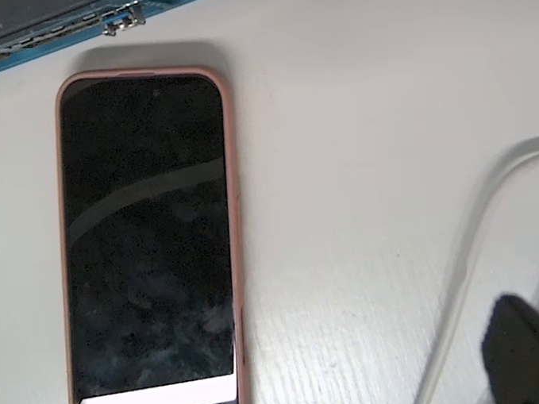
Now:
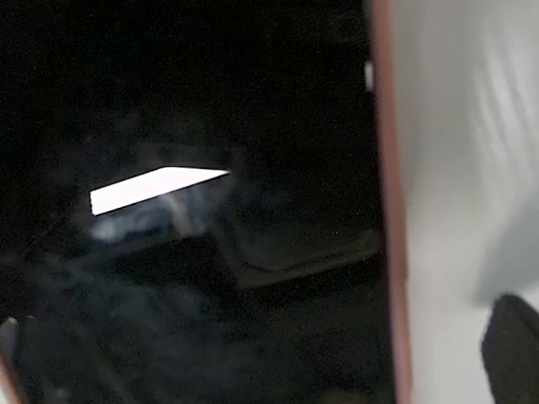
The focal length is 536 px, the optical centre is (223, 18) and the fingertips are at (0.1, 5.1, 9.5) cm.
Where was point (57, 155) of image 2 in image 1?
[112, 158]
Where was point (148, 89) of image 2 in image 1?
[149, 133]
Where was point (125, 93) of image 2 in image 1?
[141, 133]
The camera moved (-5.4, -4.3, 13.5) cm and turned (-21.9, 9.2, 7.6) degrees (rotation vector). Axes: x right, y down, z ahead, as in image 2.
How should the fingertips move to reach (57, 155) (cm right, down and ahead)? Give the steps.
Match in image 1: (112, 158)
Lens distortion: small
Corrected for the turn = (112, 158) rotated by (21.9, -9.2, -7.6) degrees = (29, -29)
Disparity in y = -29 − 155 = -184 px
Pixels from centre = -29 − 18 = -47 px
Depth = (focal length × move down − pixels from centre × move ahead) ÷ disparity = (536 × (-4.3) − (-47) × 13.5) ÷ (-184) = (-2304.8 − (-634.5)) ÷ (-184) = -1670.3 ÷ (-184) = 9.1 cm
Right of the camera = (x − centre x) × depth ÷ focal length = (57 − 223) × 9.1 ÷ 536 = -2.8 cm
Down from the camera = (y − centre y) × depth ÷ focal length = (155 − 18) × 9.1 ÷ 536 = 2.3 cm
Offset = (right, down, depth) − fingertips = (-2.8, 2.3, 9.1) − (0.1, 5.1, 9.5) = (-2.9, -2.8, -0.4) cm
If I closed now, would that point be between the fingertips? no
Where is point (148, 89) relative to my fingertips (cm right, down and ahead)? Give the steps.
Match in image 1: (149, 133)
Lens distortion: small
Corrected for the turn = (149, 133) rotated by (21.9, -9.2, -7.6) degrees = (62, -59)
Disparity in y = -59 − 89 = -148 px
Pixels from centre = -59 − 18 = -77 px
Depth = (focal length × move down − pixels from centre × move ahead) ÷ disparity = (536 × (-4.3) − (-77) × 13.5) ÷ (-148) = (-2304.8 − (-1039.5)) ÷ (-148) = -1265.3 ÷ (-148) = 8.5 cm
Right of the camera = (x − centre x) × depth ÷ focal length = (148 − 223) × 8.5 ÷ 536 = -1.2 cm
Down from the camera = (y − centre y) × depth ÷ focal length = (89 − 18) × 8.5 ÷ 536 = 1.1 cm
Offset = (right, down, depth) − fingertips = (-1.2, 1.1, 8.5) − (0.1, 5.1, 9.5) = (-1.3, -4.0, -1.0) cm
If I closed now, would that point be between the fingertips? no
